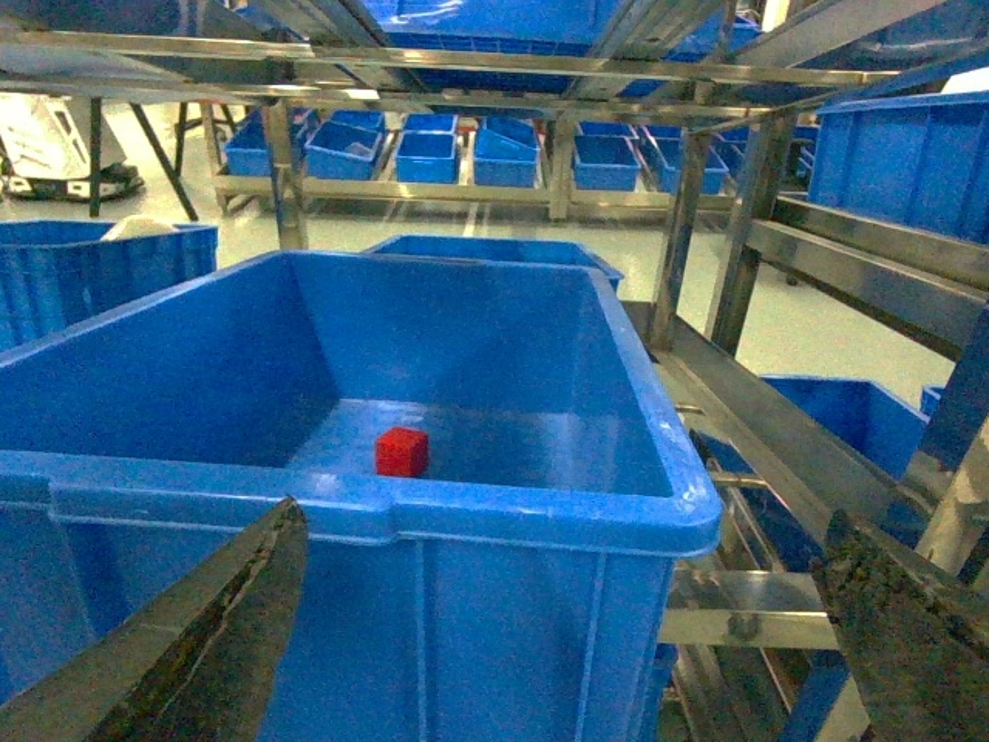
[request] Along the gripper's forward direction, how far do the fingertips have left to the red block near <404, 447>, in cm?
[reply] 36.2 cm
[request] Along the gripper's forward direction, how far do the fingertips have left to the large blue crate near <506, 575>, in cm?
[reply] 8.5 cm
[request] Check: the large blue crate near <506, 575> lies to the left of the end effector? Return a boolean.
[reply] true
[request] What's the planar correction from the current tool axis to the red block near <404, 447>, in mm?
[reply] left by 103 mm, then down by 245 mm
